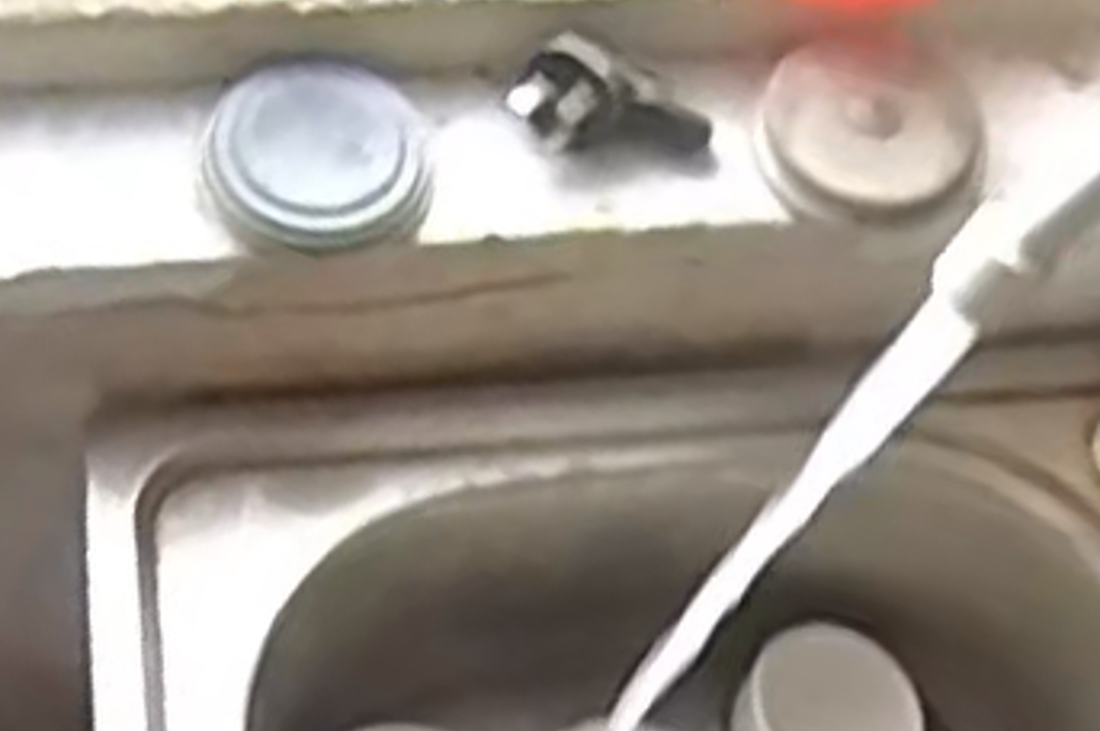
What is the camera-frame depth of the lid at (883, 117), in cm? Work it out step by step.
Edge pixels: (755, 129), (984, 129)
Real size across the view: about 8.3 cm
Size in the image = 984 - 755 = 229 px
Focal length: about 1860 px
Distance from the camera = focal length * real size / size in the image = 1860 * 8.3 / 229 = 67.4 cm
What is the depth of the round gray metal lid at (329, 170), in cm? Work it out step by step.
Edge pixels: (202, 157), (431, 158)
Real size across the view: about 8.1 cm
Size in the image = sqrt((431 - 202)^2 + (158 - 157)^2) = 229 px
Distance from the camera = focal length * real size / size in the image = 1860 * 8.1 / 229 = 65.8 cm
